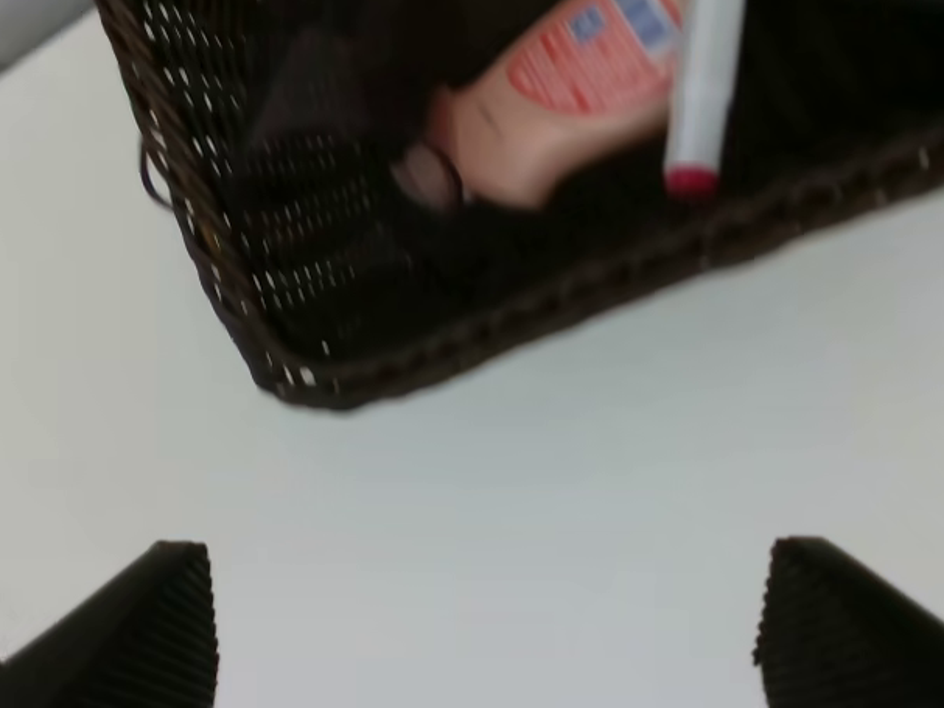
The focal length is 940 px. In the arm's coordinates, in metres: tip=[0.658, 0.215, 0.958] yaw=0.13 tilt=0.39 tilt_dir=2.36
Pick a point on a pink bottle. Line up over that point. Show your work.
Pink bottle: pixel (571, 83)
Where the gripper would land: (624, 358)
Gap right in the image ≈ -0.014 m
Gap up in the image ≈ 0.093 m
Image right, in the arm's axes = (cos(yaw), sin(yaw)) = (cos(0.13), sin(0.13)) = (0.992, 0.130)
Image up, in the arm's axes = (-sin(yaw), cos(yaw)) = (-0.130, 0.992)
Move = gap right × image right + gap up × image up = -0.014 × (0.992, 0.130) + 0.093 × (-0.130, 0.992) = (-0.026, 0.090) m
New position = tip + move = (0.658, 0.215) + (-0.026, 0.090) = (0.632, 0.305) m
Distance to move = √((-0.026)² + 0.090²) = 0.094 m
Already lined up (within 0.02 m)? 0.094 ≥ 0.02, so no
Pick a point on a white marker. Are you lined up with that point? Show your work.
White marker: pixel (708, 63)
Where the gripper would land: (624, 358)
Gap right in the image ≈ 0.027 m
Gap up in the image ≈ 0.091 m
Image right, in the arm's axes = (cos(yaw), sin(yaw)) = (cos(0.13), sin(0.13)) = (0.992, 0.130)
Image up, in the arm's axes = (-sin(yaw), cos(yaw)) = (-0.130, 0.992)
Move = gap right × image right + gap up × image up = 0.027 × (0.992, 0.130) + 0.091 × (-0.130, 0.992) = (0.015, 0.094) m
New position = tip + move = (0.658, 0.215) + (0.015, 0.094) = (0.673, 0.309) m
Distance to move = √(0.015² + 0.094²) = 0.095 m
Lined up (within 0.02 m)? 0.095 ≥ 0.02, so no
